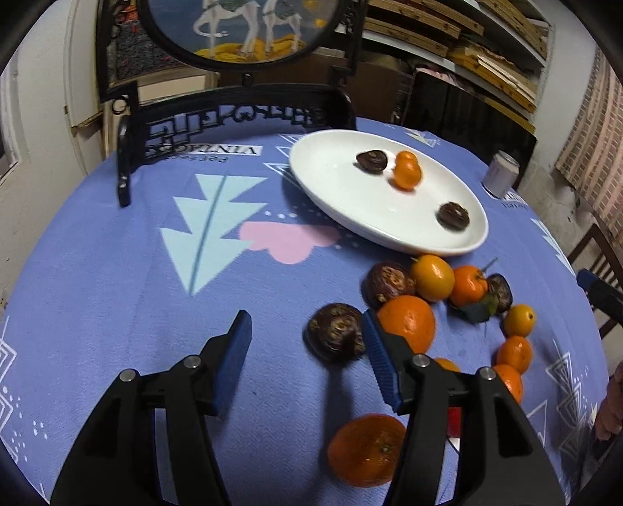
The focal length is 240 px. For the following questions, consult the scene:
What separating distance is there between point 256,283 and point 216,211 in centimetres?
9.3

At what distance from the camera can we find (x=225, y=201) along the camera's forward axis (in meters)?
0.232

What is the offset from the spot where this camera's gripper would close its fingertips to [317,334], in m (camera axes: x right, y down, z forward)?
(0.006, 0.014, 0.008)

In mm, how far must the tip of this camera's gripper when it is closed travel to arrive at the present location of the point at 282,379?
45

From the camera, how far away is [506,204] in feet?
1.215

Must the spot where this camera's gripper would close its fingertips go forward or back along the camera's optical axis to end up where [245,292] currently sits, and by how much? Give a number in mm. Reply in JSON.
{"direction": "forward", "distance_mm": 38}

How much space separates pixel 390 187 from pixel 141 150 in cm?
34.0

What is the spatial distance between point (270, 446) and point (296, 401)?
3.3cm

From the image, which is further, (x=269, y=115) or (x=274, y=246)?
(x=269, y=115)

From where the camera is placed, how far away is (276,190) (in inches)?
10.04

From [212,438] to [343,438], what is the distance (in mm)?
74

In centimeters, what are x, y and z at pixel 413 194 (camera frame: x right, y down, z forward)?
(13.9, -8.0, 29.0)

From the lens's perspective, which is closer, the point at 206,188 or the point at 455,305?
the point at 455,305

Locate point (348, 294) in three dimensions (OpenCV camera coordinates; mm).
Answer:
(30, 31, 180)

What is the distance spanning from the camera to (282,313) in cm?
16.2

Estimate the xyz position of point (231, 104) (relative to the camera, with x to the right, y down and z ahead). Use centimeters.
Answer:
(-10.9, -21.1, 27.9)

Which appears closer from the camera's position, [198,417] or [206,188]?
[198,417]

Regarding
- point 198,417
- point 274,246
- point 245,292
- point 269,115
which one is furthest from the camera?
point 269,115

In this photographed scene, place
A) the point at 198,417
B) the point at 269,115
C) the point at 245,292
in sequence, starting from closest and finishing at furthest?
the point at 198,417 → the point at 245,292 → the point at 269,115

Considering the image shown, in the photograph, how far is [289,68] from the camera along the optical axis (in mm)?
811

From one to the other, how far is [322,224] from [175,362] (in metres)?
0.174

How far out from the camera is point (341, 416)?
0.392 feet

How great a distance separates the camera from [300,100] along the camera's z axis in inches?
13.11

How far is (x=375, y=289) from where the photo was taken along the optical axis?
0.166 m

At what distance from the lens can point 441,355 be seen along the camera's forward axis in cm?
15.2

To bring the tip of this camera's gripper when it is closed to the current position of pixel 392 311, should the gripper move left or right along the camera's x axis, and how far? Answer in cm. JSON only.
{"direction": "right", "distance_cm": 5.0}

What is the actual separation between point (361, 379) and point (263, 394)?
63 millimetres
